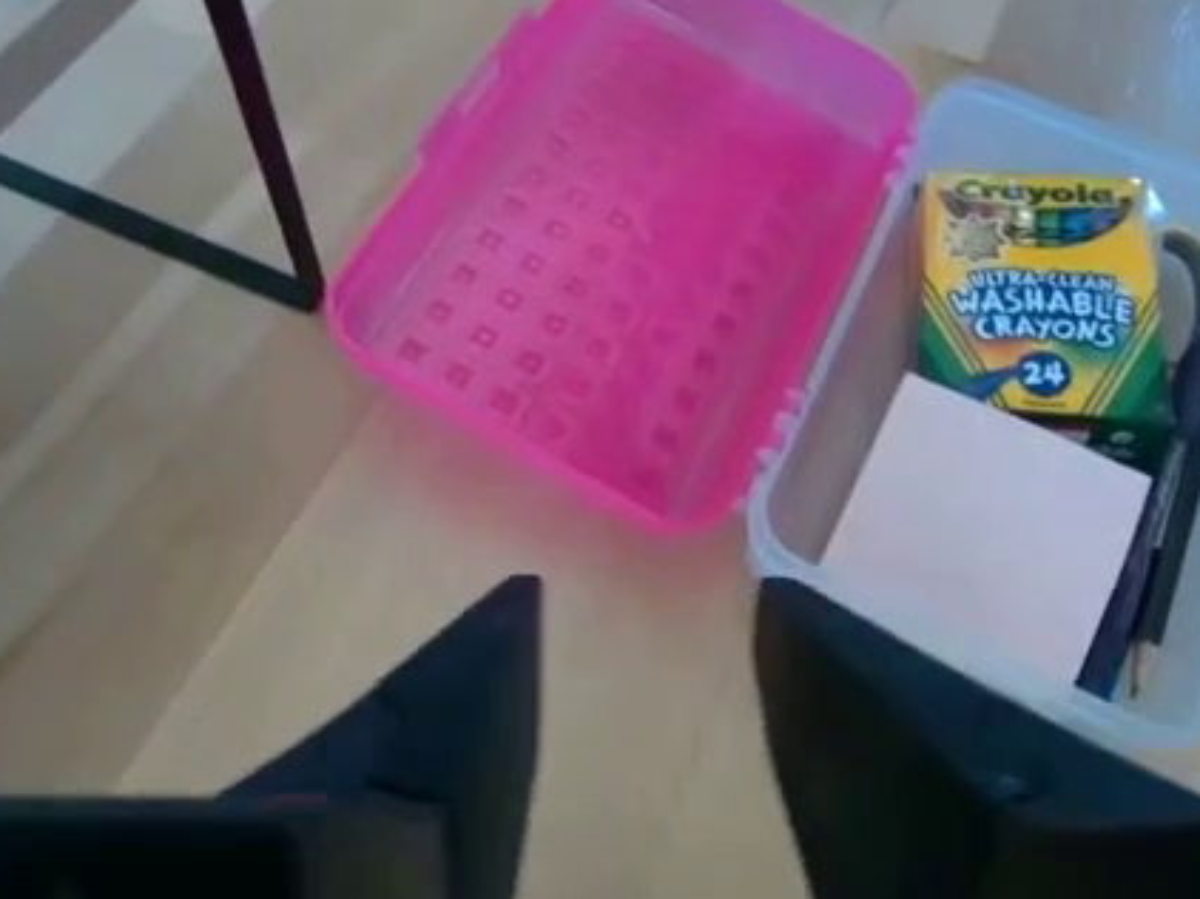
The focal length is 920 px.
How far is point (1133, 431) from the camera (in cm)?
27.4
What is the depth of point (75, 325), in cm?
31.0
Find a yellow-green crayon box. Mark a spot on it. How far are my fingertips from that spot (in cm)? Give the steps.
Where the fingertips would meet: pixel (648, 634), depth ≈ 11.0 cm
Yellow-green crayon box: pixel (1033, 288), depth ≈ 29.5 cm
Ahead = object depth - fingertip depth = 29.5 - 11.0 = 18.5 cm
Right of the fingertips ≈ 14.2 cm
Down from the fingertips ≈ -7.9 cm
Straight-line distance = √(ahead² + right² + down²) = √(18.5² + 14.2² + (-7.9)²) = 24.6 cm
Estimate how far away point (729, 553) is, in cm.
28.7
